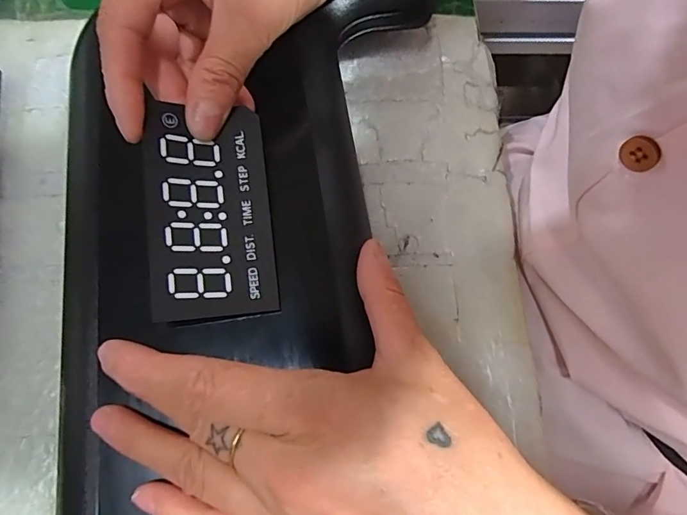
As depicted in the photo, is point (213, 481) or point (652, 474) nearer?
point (213, 481)

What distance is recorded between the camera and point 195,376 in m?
0.148

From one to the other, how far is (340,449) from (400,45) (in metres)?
0.253

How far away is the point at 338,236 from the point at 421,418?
9.7cm

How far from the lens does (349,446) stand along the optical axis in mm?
138

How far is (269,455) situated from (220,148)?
0.420 ft

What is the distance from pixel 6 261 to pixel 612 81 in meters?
0.293

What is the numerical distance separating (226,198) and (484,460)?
14.0cm

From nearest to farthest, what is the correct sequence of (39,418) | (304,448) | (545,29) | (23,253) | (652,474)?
(304,448)
(39,418)
(23,253)
(652,474)
(545,29)

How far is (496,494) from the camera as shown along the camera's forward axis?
5.60 inches

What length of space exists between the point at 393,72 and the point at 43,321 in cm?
24.5

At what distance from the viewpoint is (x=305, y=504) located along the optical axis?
136 mm

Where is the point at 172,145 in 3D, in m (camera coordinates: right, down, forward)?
(-0.072, -0.047, 0.196)

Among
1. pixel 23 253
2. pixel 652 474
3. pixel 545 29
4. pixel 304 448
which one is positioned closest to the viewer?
pixel 304 448

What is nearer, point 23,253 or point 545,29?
point 23,253

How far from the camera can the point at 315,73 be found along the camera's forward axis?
244 mm

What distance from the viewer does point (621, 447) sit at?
0.287 m

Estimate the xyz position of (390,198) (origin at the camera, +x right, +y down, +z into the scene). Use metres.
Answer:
(0.026, -0.033, 0.260)

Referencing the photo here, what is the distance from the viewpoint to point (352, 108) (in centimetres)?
28.0

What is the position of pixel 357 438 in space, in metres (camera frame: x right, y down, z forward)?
(0.004, 0.054, 0.139)

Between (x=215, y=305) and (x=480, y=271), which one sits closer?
(x=215, y=305)

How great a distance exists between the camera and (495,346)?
240mm

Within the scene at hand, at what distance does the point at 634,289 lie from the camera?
0.162 meters
